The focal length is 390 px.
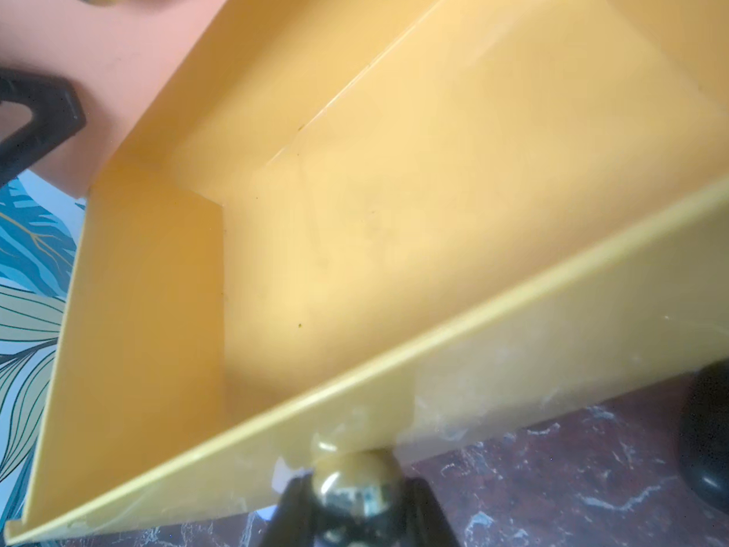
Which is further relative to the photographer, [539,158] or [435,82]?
[435,82]

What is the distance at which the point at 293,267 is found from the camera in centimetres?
18.0

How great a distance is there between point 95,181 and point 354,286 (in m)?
0.132

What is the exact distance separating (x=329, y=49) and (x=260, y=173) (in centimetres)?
7.1

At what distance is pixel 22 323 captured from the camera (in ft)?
1.760

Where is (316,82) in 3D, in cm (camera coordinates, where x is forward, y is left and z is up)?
(18.1, 2.3, 8.3)

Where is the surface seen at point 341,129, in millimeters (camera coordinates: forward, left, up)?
(183, 11, 63)

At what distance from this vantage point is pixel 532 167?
0.131 meters

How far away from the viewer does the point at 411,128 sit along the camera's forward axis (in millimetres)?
161

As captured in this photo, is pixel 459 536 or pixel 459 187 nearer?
pixel 459 187

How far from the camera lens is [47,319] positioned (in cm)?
55.7

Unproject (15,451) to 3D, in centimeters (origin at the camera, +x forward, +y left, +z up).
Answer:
(52.7, 48.4, -23.0)

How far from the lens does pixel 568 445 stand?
0.615 feet

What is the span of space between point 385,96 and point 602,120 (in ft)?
0.282

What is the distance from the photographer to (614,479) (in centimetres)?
17.4

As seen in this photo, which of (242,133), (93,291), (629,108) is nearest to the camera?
(629,108)

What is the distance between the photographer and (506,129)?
139 millimetres

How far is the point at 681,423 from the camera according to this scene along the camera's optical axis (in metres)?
0.153

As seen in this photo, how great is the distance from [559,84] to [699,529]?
0.541 ft

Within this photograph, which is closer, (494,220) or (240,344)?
(494,220)

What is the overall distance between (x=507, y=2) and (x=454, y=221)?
0.082 metres

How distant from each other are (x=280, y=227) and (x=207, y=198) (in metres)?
0.059

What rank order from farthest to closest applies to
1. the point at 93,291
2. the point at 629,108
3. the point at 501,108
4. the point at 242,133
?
the point at 242,133
the point at 93,291
the point at 501,108
the point at 629,108
